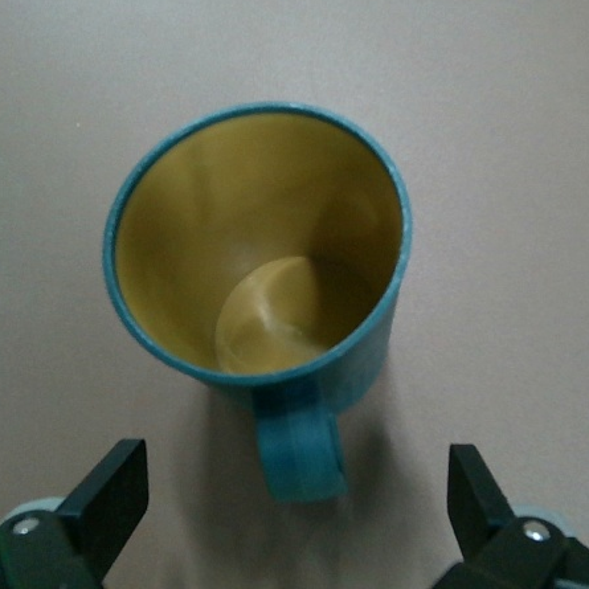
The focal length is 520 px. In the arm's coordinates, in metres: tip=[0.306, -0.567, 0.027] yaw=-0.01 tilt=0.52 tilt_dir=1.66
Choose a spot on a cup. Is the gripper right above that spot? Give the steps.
Cup: at (257, 234)
Spot straight below the gripper: (298, 471)
Offset right in the picture ≈ -0.019 m
Offset up in the picture ≈ 0.092 m
Picture right, in the arm's axes = (cos(yaw), sin(yaw)) = (cos(-0.01), sin(-0.01)) = (1.000, -0.010)
Picture up, in the arm's axes = (-sin(yaw), cos(yaw)) = (0.010, 1.000)
Move = offset right × picture right + offset up × picture up = -0.019 × (1.000, -0.010) + 0.092 × (0.010, 1.000) = (-0.018, 0.092) m
Target = tip + move = (0.306, -0.567) + (-0.018, 0.092) = (0.288, -0.475) m
Length of the move = √((-0.018)² + 0.092²) = 0.094 m
Lined up (within 0.02 m)? 0.094 ≥ 0.02, so no
